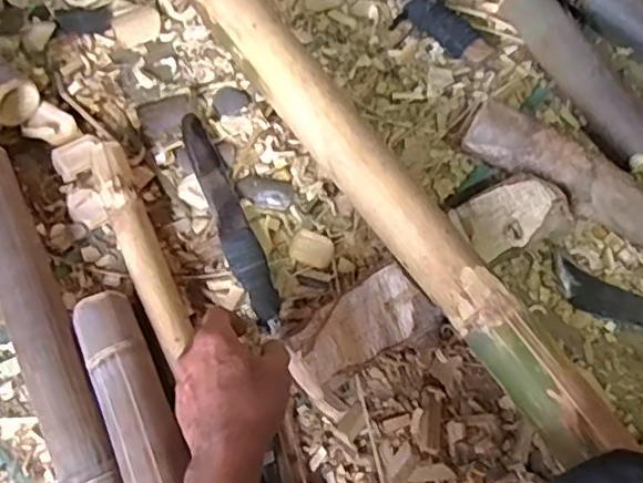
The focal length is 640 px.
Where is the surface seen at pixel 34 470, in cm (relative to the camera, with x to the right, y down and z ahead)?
(-26.1, 20.9, 58.0)

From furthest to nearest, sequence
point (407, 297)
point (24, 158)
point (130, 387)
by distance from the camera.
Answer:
point (24, 158) → point (407, 297) → point (130, 387)

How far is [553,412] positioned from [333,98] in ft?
1.150

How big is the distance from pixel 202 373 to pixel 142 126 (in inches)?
14.23

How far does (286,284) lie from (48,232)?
0.838ft

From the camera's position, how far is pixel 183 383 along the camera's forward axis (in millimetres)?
473

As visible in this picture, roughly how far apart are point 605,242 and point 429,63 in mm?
293

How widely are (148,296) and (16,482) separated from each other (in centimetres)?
20.2

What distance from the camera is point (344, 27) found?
786 mm

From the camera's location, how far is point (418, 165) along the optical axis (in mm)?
720

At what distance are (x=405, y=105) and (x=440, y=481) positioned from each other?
1.366 feet

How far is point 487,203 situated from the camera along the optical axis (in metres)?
0.662

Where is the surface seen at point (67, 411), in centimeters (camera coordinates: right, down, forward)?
(-22.2, 14.8, 55.5)

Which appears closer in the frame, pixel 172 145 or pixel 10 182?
pixel 10 182

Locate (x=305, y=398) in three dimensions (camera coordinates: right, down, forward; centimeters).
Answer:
(-1.6, 15.2, 61.5)

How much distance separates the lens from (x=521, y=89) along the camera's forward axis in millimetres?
775

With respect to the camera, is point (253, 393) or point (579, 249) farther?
point (579, 249)

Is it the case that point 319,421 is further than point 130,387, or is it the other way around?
point 319,421

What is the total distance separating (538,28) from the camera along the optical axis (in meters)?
0.746

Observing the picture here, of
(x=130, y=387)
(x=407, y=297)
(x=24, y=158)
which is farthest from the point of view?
(x=24, y=158)

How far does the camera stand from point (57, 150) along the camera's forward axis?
0.697 m

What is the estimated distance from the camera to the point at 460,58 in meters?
0.767

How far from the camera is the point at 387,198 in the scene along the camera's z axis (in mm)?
594
